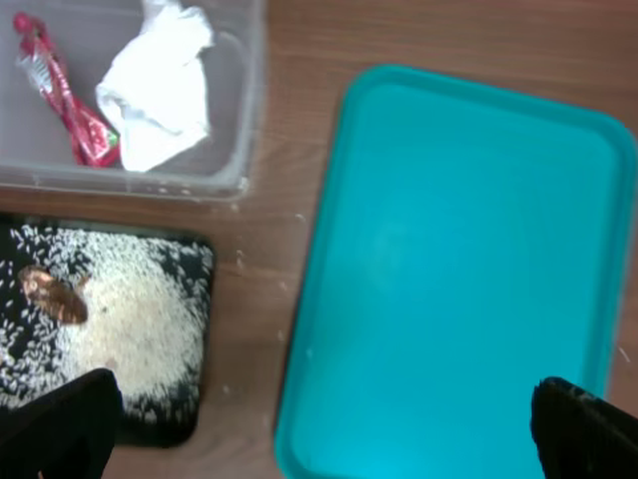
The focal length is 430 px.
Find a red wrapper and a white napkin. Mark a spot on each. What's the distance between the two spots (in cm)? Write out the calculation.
Red wrapper: pixel (95, 141), depth ≈ 38.5 cm
White napkin: pixel (150, 88), depth ≈ 37.6 cm
Gap across the image ≈ 7.0 cm
Depth gap = 38.5 - 37.6 = 0.9 cm
Distance = √(gap across the image² + depth gap²) = √(7.0² + 0.9²) = 7.1 cm
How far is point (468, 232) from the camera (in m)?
0.426
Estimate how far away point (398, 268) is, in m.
0.420
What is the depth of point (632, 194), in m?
0.437
